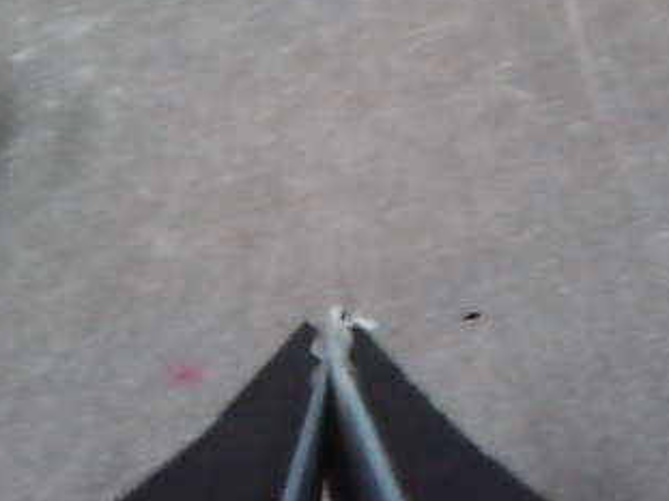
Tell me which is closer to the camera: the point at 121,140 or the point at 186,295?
the point at 186,295

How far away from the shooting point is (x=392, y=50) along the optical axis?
1.398 feet

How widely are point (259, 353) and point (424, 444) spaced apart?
207 mm

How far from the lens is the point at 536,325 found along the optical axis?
286 millimetres

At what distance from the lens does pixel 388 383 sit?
10.9cm

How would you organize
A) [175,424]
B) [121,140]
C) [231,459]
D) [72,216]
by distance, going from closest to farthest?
[231,459], [175,424], [72,216], [121,140]

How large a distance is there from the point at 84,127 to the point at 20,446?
0.581 ft

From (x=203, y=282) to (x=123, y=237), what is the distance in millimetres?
47

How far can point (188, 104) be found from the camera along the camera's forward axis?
0.42 m

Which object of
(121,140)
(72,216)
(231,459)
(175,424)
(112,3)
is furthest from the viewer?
(112,3)

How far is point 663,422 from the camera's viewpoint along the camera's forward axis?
0.25 metres

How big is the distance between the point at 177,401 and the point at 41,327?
0.07 m

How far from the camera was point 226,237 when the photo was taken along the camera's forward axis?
0.35m

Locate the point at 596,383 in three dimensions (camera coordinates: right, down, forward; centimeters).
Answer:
(7.1, 3.6, 26.6)

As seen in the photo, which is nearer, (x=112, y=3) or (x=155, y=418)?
(x=155, y=418)

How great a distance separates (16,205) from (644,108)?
24.7 cm

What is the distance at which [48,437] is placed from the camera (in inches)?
11.49

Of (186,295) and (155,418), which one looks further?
(186,295)

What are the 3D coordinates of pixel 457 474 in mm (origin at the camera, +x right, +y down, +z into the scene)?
(11, 20, 91)

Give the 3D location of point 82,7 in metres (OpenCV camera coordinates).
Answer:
(-0.141, -0.136, 0.532)

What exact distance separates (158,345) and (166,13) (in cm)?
24.7

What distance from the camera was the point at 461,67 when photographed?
40.3cm

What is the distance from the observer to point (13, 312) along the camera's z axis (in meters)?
0.34
